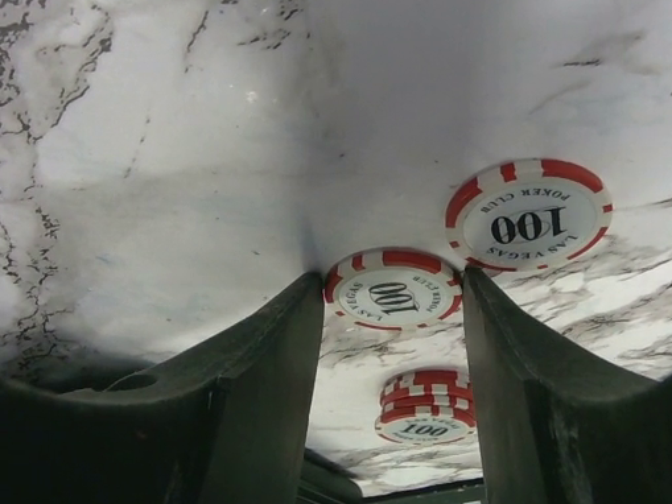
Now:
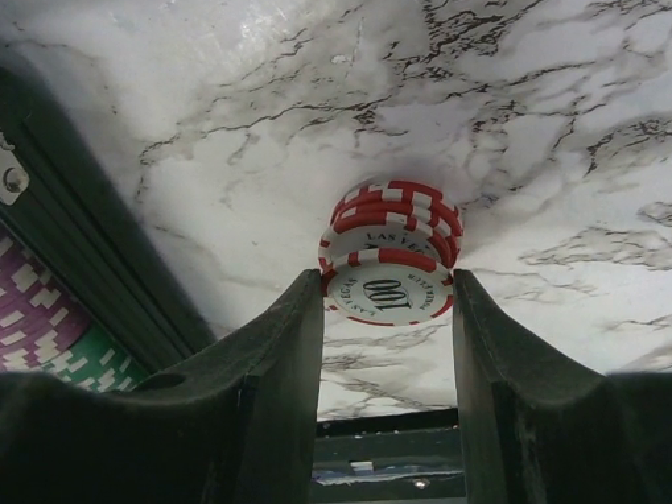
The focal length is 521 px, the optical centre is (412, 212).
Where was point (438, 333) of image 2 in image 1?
hidden
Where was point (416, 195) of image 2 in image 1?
[434, 387]
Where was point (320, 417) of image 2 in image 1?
[423, 484]
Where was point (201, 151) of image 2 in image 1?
hidden
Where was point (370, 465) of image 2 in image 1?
out of view
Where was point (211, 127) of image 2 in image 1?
hidden
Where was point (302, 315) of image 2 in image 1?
on the gripper
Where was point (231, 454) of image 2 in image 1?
on the gripper
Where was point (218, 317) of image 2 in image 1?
[321, 447]
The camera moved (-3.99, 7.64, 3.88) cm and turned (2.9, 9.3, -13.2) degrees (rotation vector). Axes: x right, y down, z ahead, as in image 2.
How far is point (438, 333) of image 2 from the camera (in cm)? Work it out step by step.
Same point in image 1: hidden, so can't triangulate
Estimated depth ≈ 21.9 cm
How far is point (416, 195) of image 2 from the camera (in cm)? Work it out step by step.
Same point in image 1: (434, 387)
Lens distortion: small
Corrected for the turn = (434, 387) rotated by (-2.9, -9.3, 13.2) degrees = (304, 410)
Parallax in y = 410 - 195 = 215 px
Pixels from centre = 410 - 212 = 198 px
Depth = (focal length · move down - pixels from centre · move ahead) / parallax = (521 · 7.64 - 198 · 3.88) / 215 = (3980.44 - 768.24) / 215 = 3212.2 / 215 = 14.9 cm
